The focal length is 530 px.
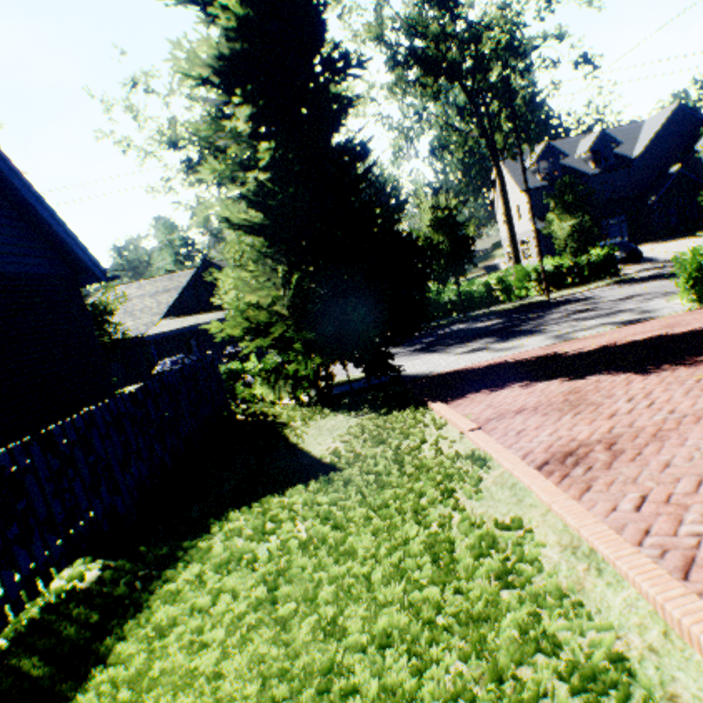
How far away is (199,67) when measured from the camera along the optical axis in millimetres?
12940

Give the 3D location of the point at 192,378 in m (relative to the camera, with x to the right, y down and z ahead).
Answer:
(-2.75, 0.52, 9.87)

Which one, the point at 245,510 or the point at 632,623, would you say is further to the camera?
the point at 245,510

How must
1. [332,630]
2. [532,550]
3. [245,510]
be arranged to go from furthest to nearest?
1. [245,510]
2. [532,550]
3. [332,630]

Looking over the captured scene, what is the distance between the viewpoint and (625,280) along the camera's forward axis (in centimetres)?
2892

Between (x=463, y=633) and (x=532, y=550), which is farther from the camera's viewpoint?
(x=532, y=550)

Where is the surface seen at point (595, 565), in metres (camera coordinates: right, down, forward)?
(1.58, 1.39, 3.23)

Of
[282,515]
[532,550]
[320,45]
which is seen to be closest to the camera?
[532,550]

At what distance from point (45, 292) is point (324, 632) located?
10954mm

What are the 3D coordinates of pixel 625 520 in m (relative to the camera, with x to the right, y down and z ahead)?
(2.00, 1.24, 3.63)

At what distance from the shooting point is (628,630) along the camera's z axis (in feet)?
8.65

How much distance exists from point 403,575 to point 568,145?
5444 cm

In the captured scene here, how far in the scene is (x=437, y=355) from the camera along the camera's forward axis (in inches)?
788

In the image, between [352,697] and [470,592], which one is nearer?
[352,697]

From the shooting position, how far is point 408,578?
3555 mm

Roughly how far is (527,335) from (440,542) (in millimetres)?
16325

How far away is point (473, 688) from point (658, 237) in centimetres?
5054

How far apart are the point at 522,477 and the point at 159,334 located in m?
36.8

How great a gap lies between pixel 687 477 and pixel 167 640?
4.04m

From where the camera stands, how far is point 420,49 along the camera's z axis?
106 feet

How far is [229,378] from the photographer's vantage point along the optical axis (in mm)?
16598

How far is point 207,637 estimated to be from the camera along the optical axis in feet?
11.5

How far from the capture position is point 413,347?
23974 mm
